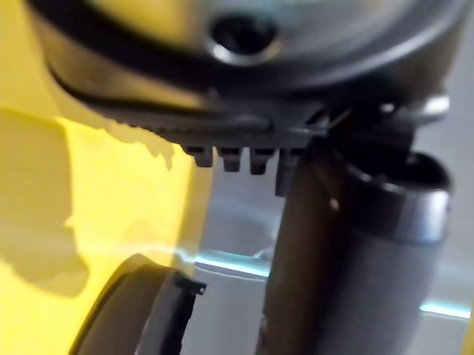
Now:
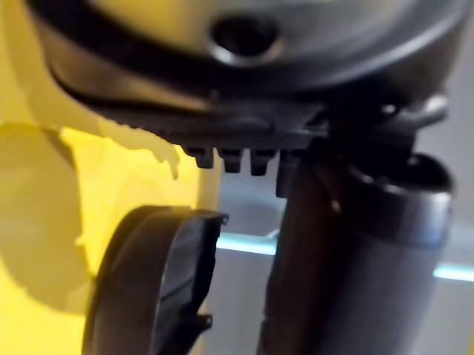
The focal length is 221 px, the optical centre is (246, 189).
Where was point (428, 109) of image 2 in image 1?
on the gripper
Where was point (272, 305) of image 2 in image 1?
on the gripper
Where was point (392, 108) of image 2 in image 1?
on the gripper
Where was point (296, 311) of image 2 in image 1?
on the gripper
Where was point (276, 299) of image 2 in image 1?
on the gripper
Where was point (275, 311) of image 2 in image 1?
on the gripper
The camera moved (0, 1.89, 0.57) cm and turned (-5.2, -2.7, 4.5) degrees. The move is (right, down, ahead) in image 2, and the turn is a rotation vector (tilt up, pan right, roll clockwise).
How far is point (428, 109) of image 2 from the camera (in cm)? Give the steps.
Same point in image 1: it moves with the camera, so can't triangulate
Depth ≈ 4.8 cm
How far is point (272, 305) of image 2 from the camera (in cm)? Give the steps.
Same point in image 1: it moves with the camera, so can't triangulate
Depth ≈ 6.9 cm
